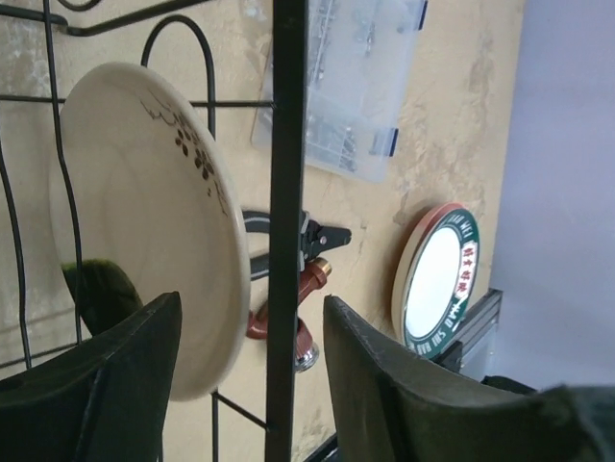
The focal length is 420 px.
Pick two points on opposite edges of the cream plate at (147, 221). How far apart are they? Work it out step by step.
True size ≈ 12.9 cm
Edge pixels: (131, 65), (191, 399)
Apparent size = √((191 − 131)² + (399 − 65)²) = 339 px
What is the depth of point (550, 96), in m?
0.709
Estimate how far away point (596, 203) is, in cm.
70.0
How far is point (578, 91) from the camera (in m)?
0.679
